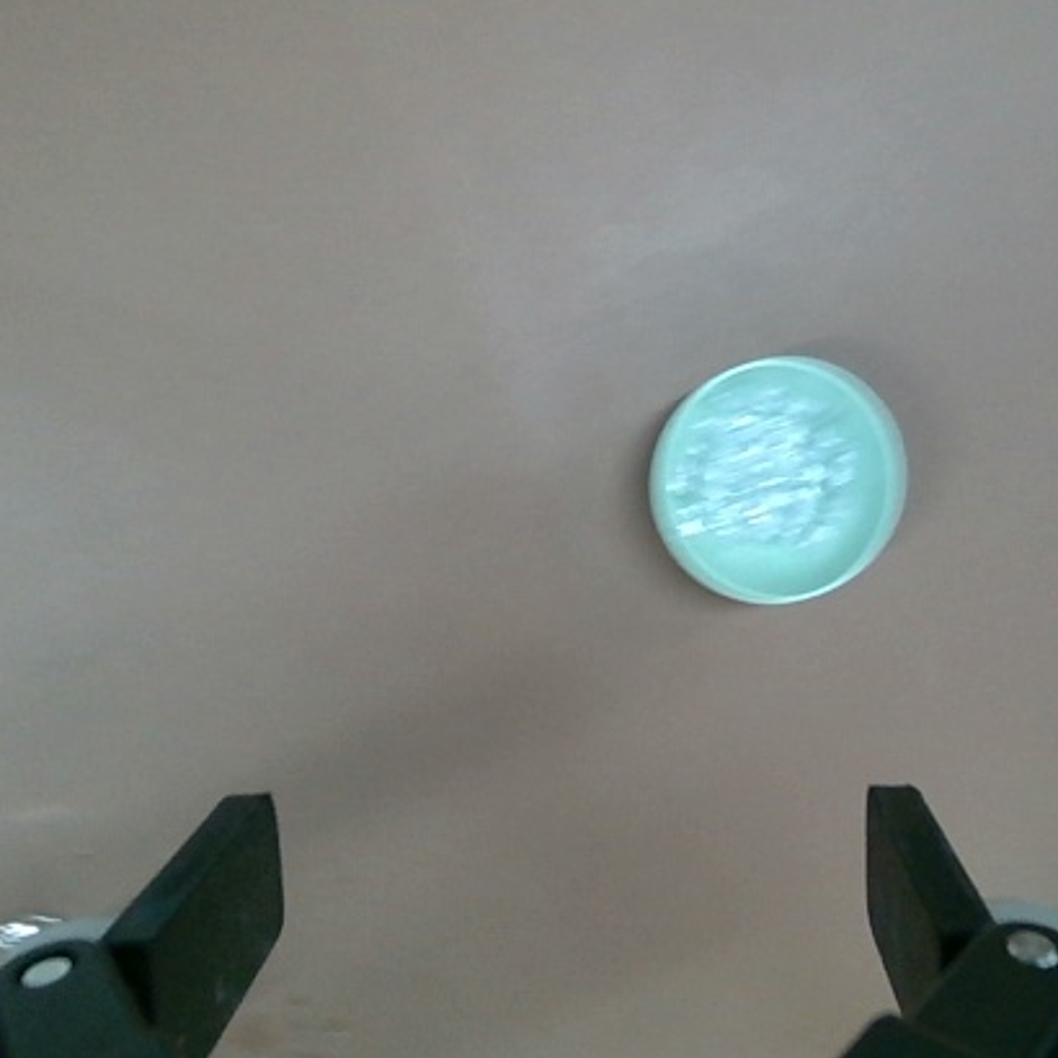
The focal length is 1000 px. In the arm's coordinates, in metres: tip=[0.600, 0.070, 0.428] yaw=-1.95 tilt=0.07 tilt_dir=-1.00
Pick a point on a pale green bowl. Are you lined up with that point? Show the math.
Pale green bowl: at (765, 571)
Spot straight below the gripper: (587, 502)
Gap right in the image: about 0.100 m
Gap up in the image: about -0.039 m
Image right, in the arm's axes = (cos(yaw), sin(yaw)) = (cos(-1.95), sin(-1.95)) = (-0.370, -0.929)
Image up, in the arm's axes = (-sin(yaw), cos(yaw)) = (0.929, -0.370)
Move = gap right * image right + gap up * image up = 0.100 * (-0.370, -0.929) + (-0.039) * (0.929, -0.370) = (-0.073, -0.078) m
Goal = tip + move = (0.600, 0.070) + (-0.073, -0.078) = (0.527, -0.008) m
Length of the move = sqrt((-0.073)^2 + (-0.078)^2) = 0.107 m
Lined up (within 0.02 m)? 0.107 >= 0.02, so no
